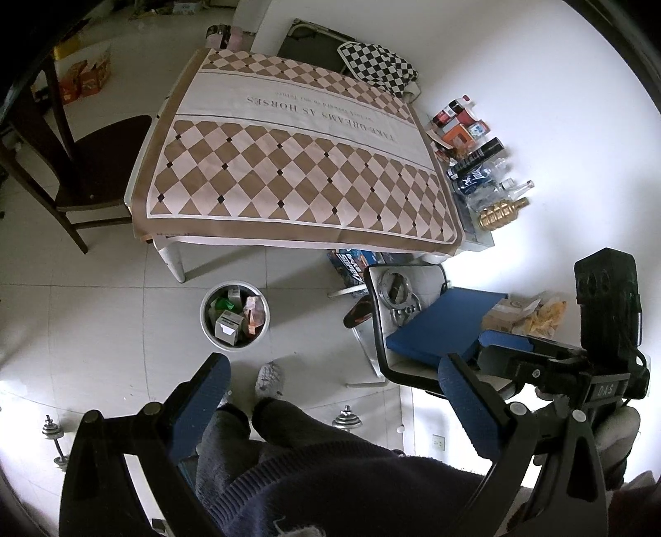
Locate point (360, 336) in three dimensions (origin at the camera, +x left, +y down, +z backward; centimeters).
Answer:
(-16.6, 31.6, -133.4)

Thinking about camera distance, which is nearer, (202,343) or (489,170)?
(489,170)

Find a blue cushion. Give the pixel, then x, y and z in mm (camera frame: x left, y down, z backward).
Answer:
[446, 326], at (-405, 171, -800)

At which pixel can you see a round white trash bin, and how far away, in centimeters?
(234,316), 85.0 centimeters

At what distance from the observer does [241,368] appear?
3.401 feet

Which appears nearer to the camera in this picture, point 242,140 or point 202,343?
point 242,140

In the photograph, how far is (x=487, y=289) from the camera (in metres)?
0.882

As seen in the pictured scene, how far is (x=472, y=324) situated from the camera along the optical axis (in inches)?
29.36

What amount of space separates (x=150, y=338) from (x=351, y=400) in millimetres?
1036

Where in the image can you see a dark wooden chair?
[73,161]

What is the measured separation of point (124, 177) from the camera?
0.684 meters

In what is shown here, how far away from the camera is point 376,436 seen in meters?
1.224

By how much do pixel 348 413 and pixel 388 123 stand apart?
1.264 meters

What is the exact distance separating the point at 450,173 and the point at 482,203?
0.554ft

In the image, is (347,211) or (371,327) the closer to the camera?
(347,211)

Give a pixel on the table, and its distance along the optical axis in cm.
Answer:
(289, 165), 51.8 cm

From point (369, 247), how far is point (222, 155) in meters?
0.425

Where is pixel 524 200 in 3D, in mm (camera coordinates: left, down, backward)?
(-708, -280, -686)

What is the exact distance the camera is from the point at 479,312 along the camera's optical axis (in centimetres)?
78.5

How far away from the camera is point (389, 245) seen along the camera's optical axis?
66.3 centimetres

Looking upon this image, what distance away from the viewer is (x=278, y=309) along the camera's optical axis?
119.2 cm
